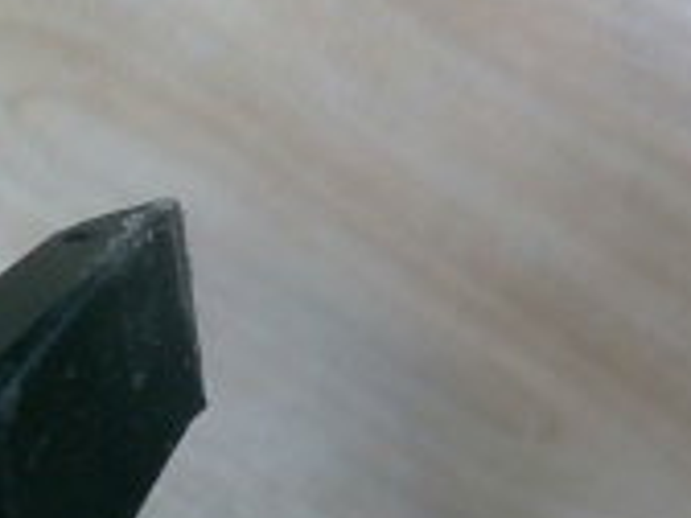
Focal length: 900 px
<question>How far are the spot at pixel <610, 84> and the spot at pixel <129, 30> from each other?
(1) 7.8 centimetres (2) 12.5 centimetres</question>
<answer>1</answer>
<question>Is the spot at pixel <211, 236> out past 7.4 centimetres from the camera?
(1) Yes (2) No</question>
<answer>1</answer>
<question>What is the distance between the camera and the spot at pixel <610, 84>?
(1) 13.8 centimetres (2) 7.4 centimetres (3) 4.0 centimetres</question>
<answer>1</answer>
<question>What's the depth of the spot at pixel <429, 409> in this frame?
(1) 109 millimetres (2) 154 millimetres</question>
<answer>2</answer>
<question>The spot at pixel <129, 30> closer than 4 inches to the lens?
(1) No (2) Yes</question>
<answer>1</answer>
